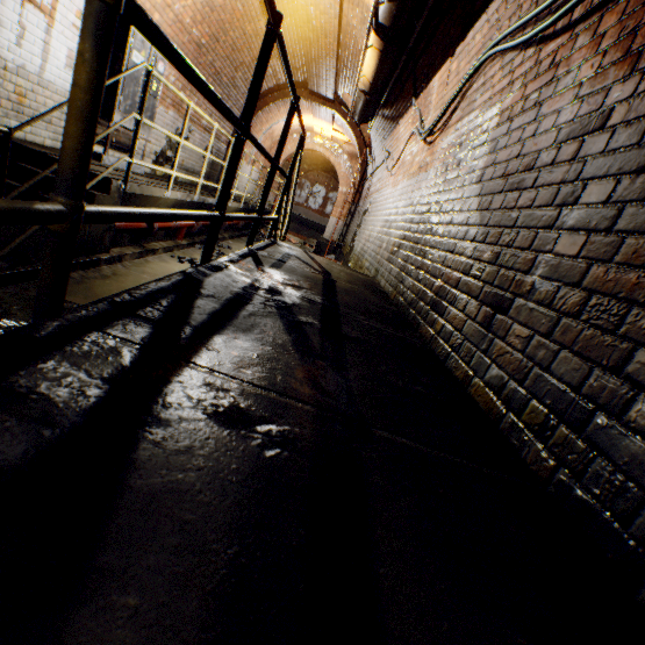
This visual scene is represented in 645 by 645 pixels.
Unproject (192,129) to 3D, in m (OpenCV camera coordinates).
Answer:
(-3.08, -4.54, 8.89)

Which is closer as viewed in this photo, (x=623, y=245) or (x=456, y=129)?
(x=623, y=245)

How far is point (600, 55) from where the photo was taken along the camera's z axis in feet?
5.06

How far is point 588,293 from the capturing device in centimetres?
115

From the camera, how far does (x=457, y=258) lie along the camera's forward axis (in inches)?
90.7

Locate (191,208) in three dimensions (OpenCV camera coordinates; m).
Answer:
(-2.50, -2.15, 7.10)

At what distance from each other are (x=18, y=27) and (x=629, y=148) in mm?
5637

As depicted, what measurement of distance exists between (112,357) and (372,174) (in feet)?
34.5

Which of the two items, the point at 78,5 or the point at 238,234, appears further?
the point at 238,234

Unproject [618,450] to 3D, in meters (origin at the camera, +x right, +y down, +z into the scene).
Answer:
(0.71, 0.31, 0.88)

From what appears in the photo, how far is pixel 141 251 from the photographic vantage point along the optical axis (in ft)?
17.3

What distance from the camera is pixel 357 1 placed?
6.15 m

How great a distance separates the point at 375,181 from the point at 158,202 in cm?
524

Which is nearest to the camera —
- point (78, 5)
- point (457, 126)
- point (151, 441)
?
point (151, 441)

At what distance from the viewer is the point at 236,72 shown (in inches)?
367

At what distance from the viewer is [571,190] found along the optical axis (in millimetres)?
1428

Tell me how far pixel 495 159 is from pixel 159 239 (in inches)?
215

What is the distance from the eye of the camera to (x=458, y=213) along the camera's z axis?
8.45 feet

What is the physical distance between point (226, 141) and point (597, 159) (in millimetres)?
12031

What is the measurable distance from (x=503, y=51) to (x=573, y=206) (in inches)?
79.5

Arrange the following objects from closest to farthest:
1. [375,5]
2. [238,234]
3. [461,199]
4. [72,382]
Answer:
1. [72,382]
2. [461,199]
3. [375,5]
4. [238,234]

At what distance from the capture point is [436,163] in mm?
3695
